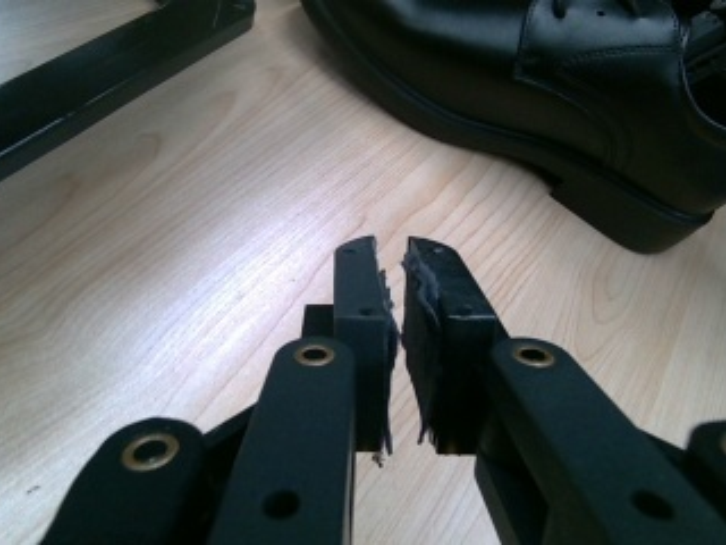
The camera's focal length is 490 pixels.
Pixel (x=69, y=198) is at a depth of 8 in.
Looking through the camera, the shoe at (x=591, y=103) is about 10 in away.
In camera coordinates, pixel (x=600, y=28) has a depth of 10 in.
